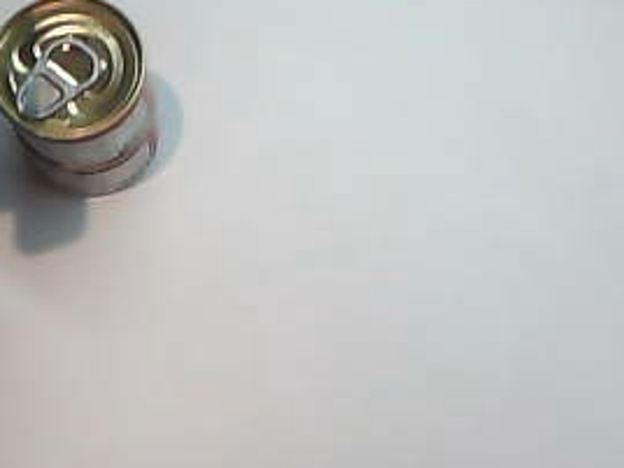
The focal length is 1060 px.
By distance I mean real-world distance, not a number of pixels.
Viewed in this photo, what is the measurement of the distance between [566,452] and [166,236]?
0.567 feet

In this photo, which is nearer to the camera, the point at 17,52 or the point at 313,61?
the point at 17,52

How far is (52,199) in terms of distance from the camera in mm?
419

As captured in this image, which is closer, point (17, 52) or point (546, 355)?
point (17, 52)

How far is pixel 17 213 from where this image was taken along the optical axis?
41.7 centimetres

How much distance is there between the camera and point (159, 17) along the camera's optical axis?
1.459 feet

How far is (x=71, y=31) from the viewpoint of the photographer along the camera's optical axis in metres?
0.361

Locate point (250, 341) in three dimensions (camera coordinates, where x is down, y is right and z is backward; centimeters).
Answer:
(4.1, -2.4, -41.2)

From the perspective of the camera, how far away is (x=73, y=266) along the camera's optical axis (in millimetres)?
413

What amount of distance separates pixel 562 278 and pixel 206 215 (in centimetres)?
14.4

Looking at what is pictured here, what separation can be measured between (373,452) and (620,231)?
13.5 cm

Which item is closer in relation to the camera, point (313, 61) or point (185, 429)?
point (185, 429)

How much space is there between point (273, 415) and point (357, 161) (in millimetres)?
107

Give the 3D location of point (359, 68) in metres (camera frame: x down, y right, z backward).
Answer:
(-0.070, 0.020, -0.446)

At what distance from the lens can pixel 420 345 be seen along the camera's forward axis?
1.367 ft

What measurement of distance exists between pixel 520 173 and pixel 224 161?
0.400 feet

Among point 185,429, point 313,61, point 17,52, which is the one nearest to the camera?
point 17,52

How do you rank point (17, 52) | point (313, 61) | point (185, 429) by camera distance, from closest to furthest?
point (17, 52) < point (185, 429) < point (313, 61)

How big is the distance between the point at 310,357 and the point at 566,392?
0.099 metres

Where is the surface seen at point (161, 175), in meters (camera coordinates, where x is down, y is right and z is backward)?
(-0.023, -0.061, -0.426)

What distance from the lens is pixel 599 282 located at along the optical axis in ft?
1.409

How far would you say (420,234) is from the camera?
428mm

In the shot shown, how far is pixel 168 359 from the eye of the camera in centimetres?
40.7
